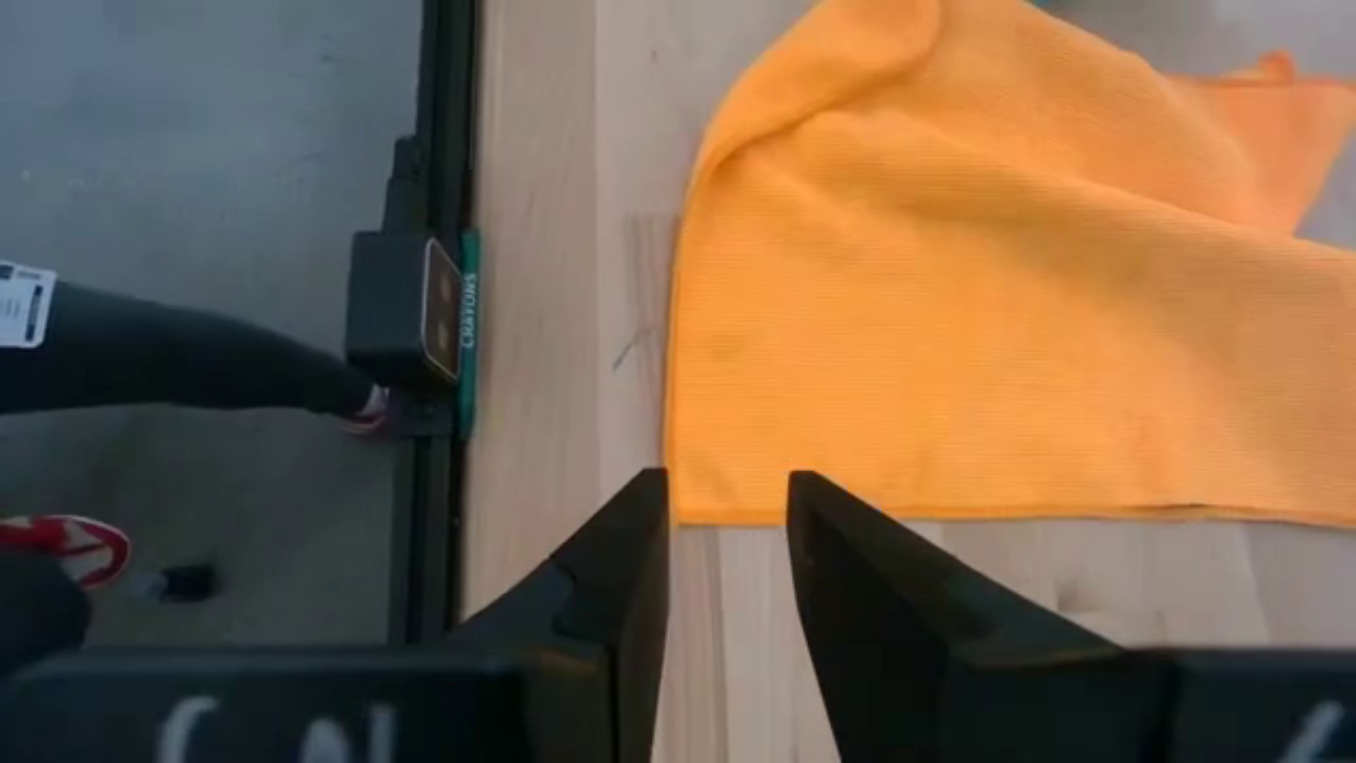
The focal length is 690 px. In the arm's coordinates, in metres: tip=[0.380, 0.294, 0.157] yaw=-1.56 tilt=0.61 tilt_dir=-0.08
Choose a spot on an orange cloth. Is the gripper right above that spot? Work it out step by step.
Orange cloth: pixel (1013, 325)
Where the gripper would land: (678, 531)
Offset right in the image ≈ 0.153 m
Offset up in the image ≈ 0.091 m
Image right, in the arm's axes = (cos(yaw), sin(yaw)) = (cos(-1.56), sin(-1.56)) = (0.011, -1.000)
Image up, in the arm's axes = (-sin(yaw), cos(yaw)) = (1.000, 0.011)
Move = offset right × image right + offset up × image up = 0.153 × (0.011, -1.000) + 0.091 × (1.000, 0.011) = (0.093, -0.152) m
Goal = tip + move = (0.380, 0.294) + (0.093, -0.152) = (0.473, 0.142) m
Length of the move = √(0.093² + (-0.152)²) = 0.178 m
Lined up (within 0.02 m)? 0.178 ≥ 0.02, so no
